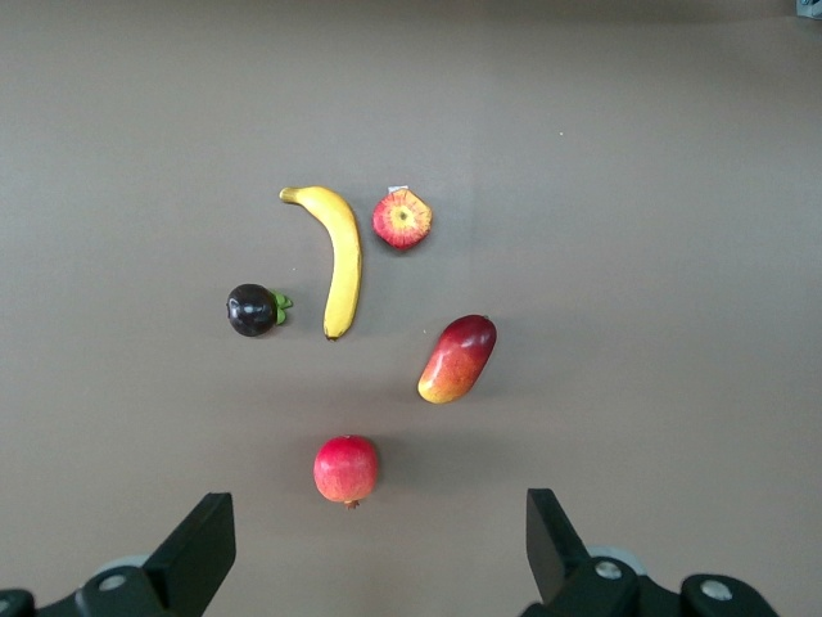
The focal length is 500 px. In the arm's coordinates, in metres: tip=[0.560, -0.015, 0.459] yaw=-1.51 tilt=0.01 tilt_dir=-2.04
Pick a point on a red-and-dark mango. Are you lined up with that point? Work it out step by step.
Red-and-dark mango: pixel (459, 359)
Spot straight below the gripper: (403, 328)
Error right in the image ≈ 0.064 m
Error up in the image ≈ -0.031 m
Image right, in the arm's axes = (cos(yaw), sin(yaw)) = (cos(-1.51), sin(-1.51)) = (0.061, -0.998)
Image up, in the arm's axes = (-sin(yaw), cos(yaw)) = (0.998, 0.061)
Move = error right * image right + error up * image up = 0.064 * (0.061, -0.998) + (-0.031) * (0.998, 0.061) = (-0.027, -0.066) m
New position = tip + move = (0.560, -0.015) + (-0.027, -0.066) = (0.533, -0.081) m
Length of the move = sqrt((-0.027)^2 + (-0.066)^2) = 0.071 m
Lined up (within 0.02 m)? 0.071 >= 0.02, so no
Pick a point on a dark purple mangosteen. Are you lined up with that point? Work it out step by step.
Dark purple mangosteen: pixel (253, 310)
Spot straight below the gripper: (403, 328)
Error right in the image ≈ -0.171 m
Error up in the image ≈ 0.031 m
Image right, in the arm's axes = (cos(yaw), sin(yaw)) = (cos(-1.51), sin(-1.51)) = (0.061, -0.998)
Image up, in the arm's axes = (-sin(yaw), cos(yaw)) = (0.998, 0.061)
Move = error right * image right + error up * image up = -0.171 * (0.061, -0.998) + 0.031 * (0.998, 0.061) = (0.021, 0.173) m
New position = tip + move = (0.560, -0.015) + (0.021, 0.173) = (0.581, 0.158) m
Length of the move = sqrt(0.021^2 + 0.173^2) = 0.174 m
Lined up (within 0.02 m)? 0.174 >= 0.02, so no
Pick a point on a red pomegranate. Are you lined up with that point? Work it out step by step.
Red pomegranate: pixel (344, 469)
Spot straight below the gripper: (403, 328)
Error right in the image ≈ -0.072 m
Error up in the image ≈ -0.156 m
Image right, in the arm's axes = (cos(yaw), sin(yaw)) = (cos(-1.51), sin(-1.51)) = (0.061, -0.998)
Image up, in the arm's axes = (-sin(yaw), cos(yaw)) = (0.998, 0.061)
Move = error right * image right + error up * image up = -0.072 * (0.061, -0.998) + (-0.156) * (0.998, 0.061) = (-0.160, 0.062) m
New position = tip + move = (0.560, -0.015) + (-0.160, 0.062) = (0.400, 0.047) m
Length of the move = sqrt((-0.160)^2 + 0.062^2) = 0.172 m
Lined up (within 0.02 m)? 0.172 >= 0.02, so no
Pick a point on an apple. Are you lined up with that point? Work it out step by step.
Apple: pixel (401, 219)
Spot straight below the gripper: (403, 328)
Error right in the image ≈ 0.002 m
Error up in the image ≈ 0.131 m
Image right, in the arm's axes = (cos(yaw), sin(yaw)) = (cos(-1.51), sin(-1.51)) = (0.061, -0.998)
Image up, in the arm's axes = (-sin(yaw), cos(yaw)) = (0.998, 0.061)
Move = error right * image right + error up * image up = 0.002 * (0.061, -0.998) + 0.131 * (0.998, 0.061) = (0.131, 0.006) m
New position = tip + move = (0.560, -0.015) + (0.131, 0.006) = (0.691, -0.009) m
Length of the move = sqrt(0.131^2 + 0.006^2) = 0.131 m
Lined up (within 0.02 m)? 0.131 >= 0.02, so no
